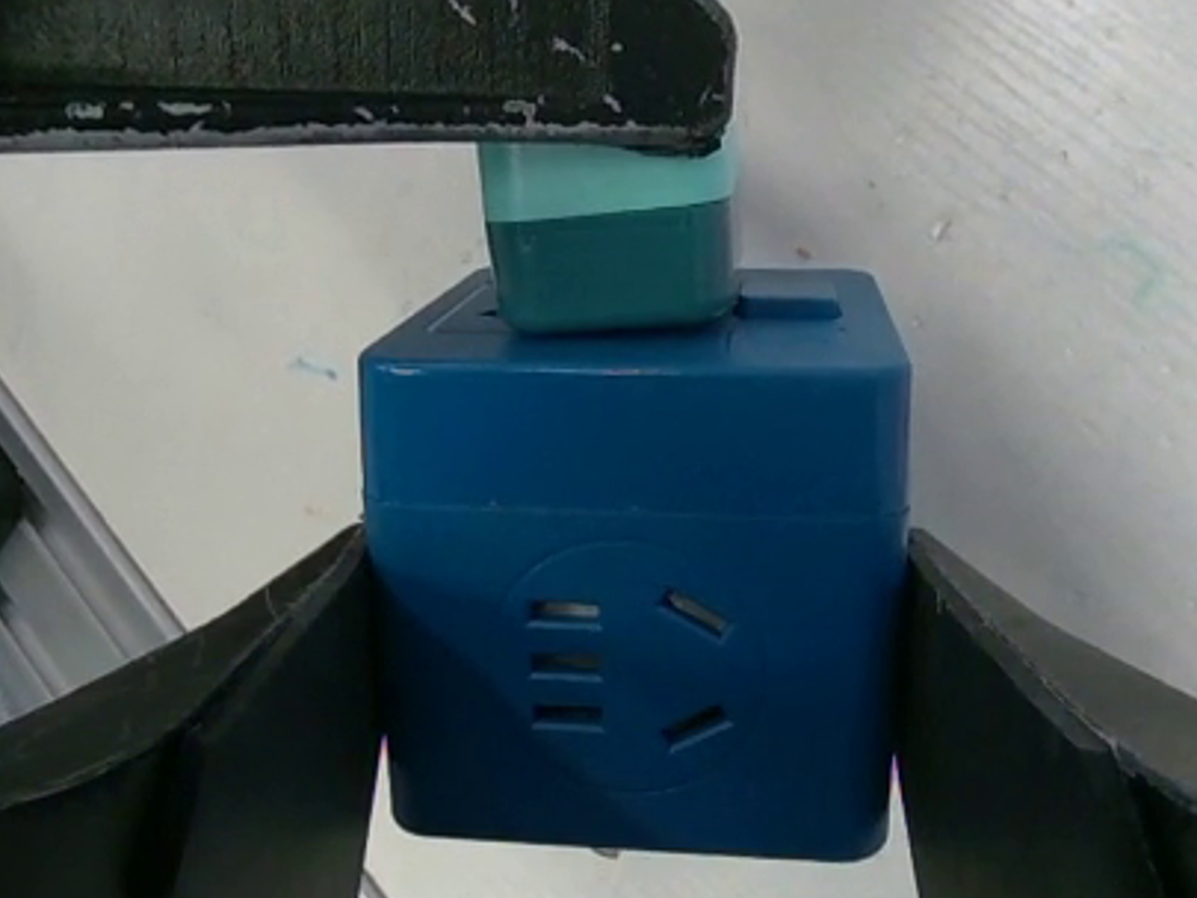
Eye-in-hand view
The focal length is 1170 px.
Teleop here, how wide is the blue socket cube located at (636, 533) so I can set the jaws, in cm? 5.6
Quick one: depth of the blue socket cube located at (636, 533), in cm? 12.1
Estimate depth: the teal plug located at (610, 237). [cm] 12.4
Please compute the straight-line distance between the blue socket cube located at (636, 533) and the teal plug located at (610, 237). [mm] 31
